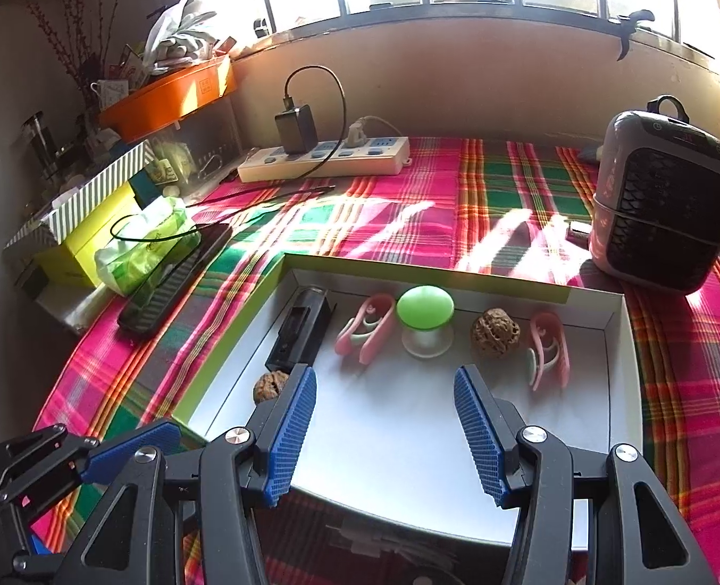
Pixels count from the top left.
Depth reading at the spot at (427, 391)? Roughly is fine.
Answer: Approx. 0.18 m.
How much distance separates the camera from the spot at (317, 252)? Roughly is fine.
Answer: Approx. 0.29 m.
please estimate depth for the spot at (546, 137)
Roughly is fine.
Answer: Approx. 0.40 m.
